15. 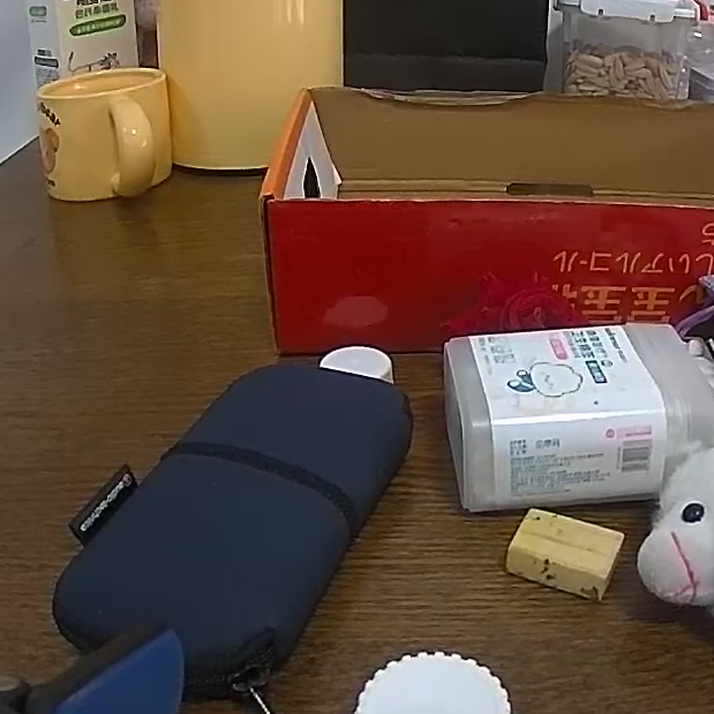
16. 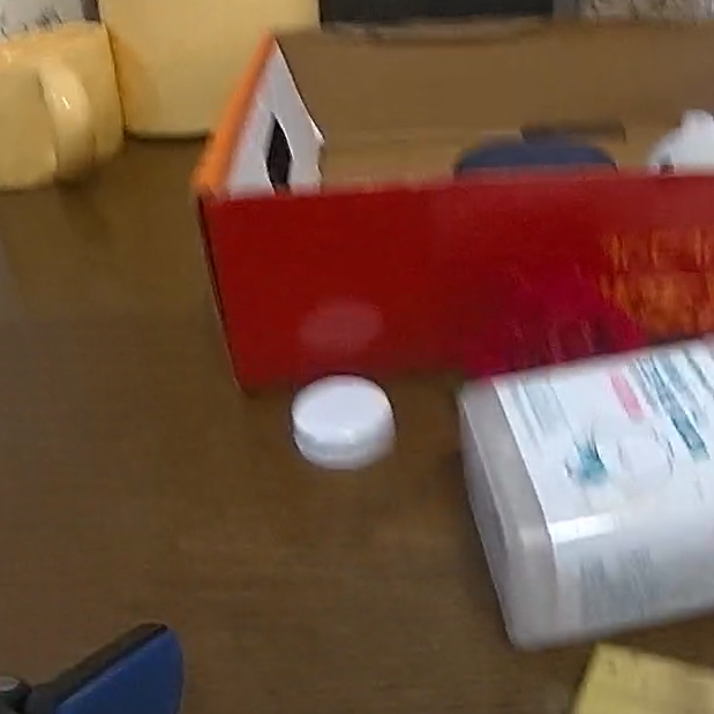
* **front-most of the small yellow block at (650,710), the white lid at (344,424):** small yellow block
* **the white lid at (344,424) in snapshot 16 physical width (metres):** 0.030
